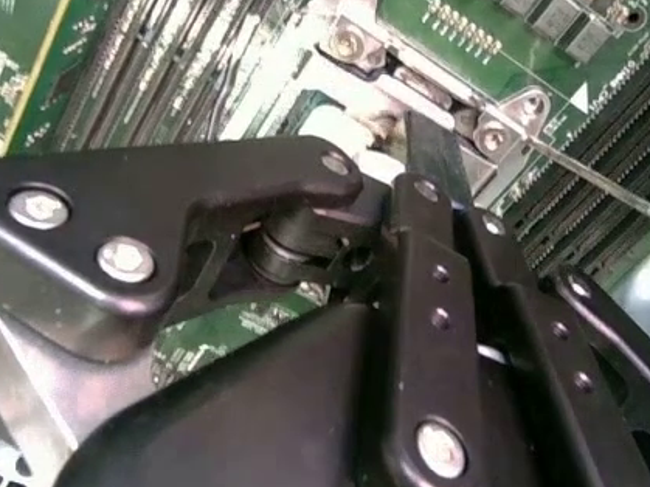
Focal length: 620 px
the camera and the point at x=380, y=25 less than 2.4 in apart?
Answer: No.
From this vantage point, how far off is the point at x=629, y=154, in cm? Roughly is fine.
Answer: 16
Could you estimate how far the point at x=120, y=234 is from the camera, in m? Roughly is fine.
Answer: 0.07
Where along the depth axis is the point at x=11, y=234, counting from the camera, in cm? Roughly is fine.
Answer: 7
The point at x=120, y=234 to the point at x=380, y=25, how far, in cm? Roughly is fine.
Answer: 10
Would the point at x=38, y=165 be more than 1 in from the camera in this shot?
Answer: Yes.
